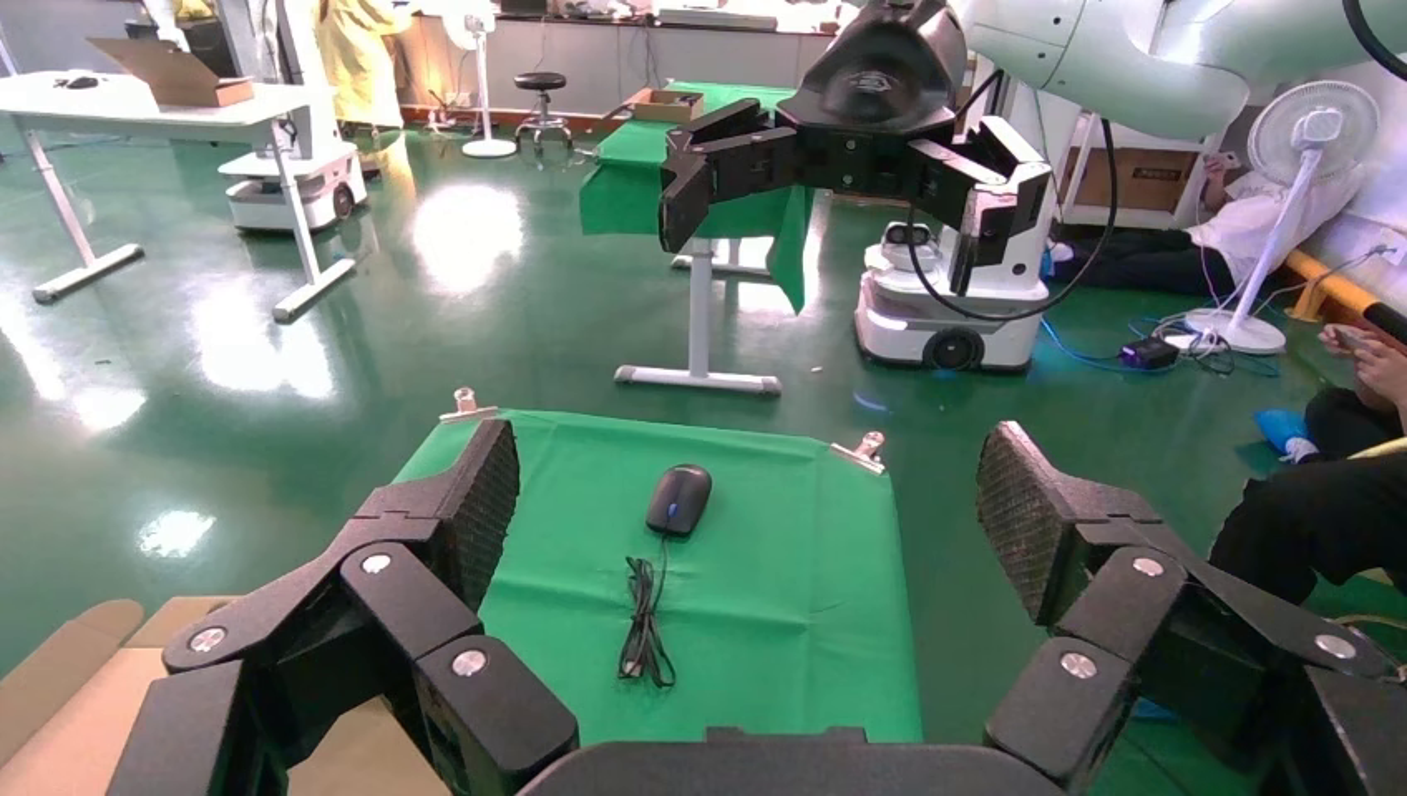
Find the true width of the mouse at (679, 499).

5.9 cm

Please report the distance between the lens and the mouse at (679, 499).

79.4 cm

